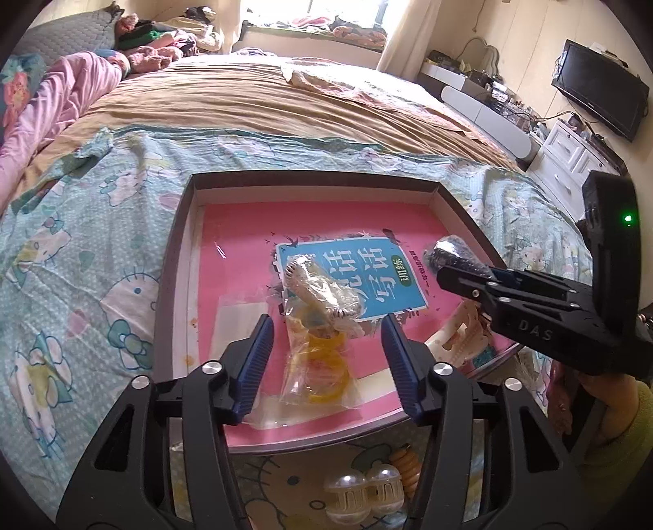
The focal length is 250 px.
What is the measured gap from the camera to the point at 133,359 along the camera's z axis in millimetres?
125

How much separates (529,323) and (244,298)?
18.5 centimetres

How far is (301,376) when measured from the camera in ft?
0.435

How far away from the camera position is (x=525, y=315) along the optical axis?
0.096 m

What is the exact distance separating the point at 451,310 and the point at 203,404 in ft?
0.719

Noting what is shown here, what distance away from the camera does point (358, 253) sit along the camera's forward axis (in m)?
0.230

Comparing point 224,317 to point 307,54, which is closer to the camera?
point 224,317

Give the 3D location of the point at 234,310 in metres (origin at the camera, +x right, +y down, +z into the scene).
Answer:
(-0.061, 0.033, 0.159)

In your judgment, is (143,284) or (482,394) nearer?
(482,394)

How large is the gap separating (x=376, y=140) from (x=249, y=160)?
0.266 m

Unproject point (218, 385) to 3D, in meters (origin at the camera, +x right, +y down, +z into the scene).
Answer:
(-0.034, 0.039, 0.066)

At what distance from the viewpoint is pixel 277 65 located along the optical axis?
0.869 metres

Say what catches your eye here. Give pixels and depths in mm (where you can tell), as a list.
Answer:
- tan cover (253, 102): 473 mm
- cartoon sheet (82, 261)
- TV (600, 98)

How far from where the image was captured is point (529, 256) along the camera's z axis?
30.3 cm

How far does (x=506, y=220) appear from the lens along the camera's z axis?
34.3 centimetres

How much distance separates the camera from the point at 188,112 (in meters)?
0.405

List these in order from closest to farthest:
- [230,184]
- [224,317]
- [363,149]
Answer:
[224,317]
[230,184]
[363,149]

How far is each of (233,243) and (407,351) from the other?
175 mm
